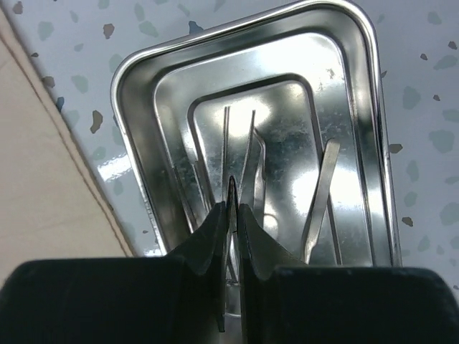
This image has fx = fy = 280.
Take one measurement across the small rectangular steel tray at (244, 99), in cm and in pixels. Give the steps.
True size ≈ 15.7 cm
Edges: (130, 157), (385, 129)
Size in the image = sqrt((385 - 130)^2 + (157 - 129)^2) = 257 px
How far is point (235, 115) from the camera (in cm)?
21.1
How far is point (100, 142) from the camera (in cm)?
23.3
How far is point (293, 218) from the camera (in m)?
0.227
